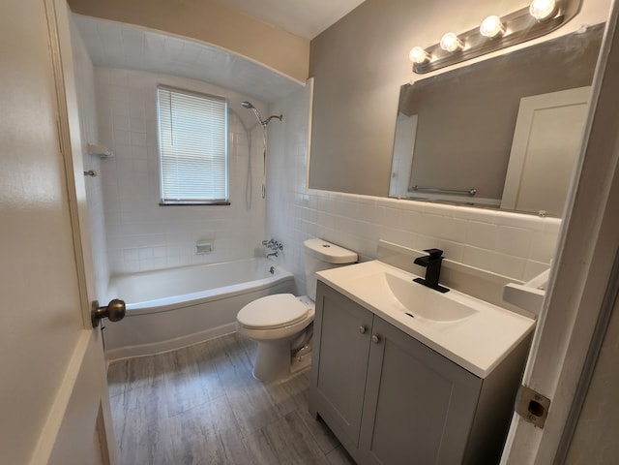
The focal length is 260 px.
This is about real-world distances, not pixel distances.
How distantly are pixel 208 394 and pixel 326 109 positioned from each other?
212 centimetres

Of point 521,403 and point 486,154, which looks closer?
point 521,403

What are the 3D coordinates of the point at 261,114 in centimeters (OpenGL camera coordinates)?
(-51, 126, -280)

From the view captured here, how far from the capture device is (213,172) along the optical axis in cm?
273

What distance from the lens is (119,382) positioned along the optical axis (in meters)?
1.67

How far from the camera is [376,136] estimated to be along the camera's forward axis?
162cm

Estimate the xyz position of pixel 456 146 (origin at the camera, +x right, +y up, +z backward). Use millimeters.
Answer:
(702, 407, -1239)

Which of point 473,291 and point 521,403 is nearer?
point 521,403

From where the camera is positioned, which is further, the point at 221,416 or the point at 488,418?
the point at 221,416

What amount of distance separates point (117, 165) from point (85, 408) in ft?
7.63

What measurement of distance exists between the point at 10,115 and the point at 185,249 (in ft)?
8.50

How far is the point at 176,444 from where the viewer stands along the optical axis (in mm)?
1322

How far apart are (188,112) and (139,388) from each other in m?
2.29

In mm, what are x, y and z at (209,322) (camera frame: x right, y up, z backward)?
(-810, -724, -2107)

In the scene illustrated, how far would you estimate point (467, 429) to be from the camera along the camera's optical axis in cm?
77

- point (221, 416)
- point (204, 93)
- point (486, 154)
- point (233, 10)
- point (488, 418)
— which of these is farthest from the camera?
point (204, 93)

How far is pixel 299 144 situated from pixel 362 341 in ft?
5.77

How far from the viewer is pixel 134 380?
1698mm

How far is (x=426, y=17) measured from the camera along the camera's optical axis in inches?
52.0

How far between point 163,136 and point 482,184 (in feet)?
8.43

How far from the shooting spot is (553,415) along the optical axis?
0.39 meters

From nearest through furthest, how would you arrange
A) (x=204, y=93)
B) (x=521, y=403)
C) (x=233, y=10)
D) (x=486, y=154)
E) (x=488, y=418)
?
(x=521, y=403), (x=488, y=418), (x=486, y=154), (x=233, y=10), (x=204, y=93)

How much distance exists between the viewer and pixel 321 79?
2.01 m
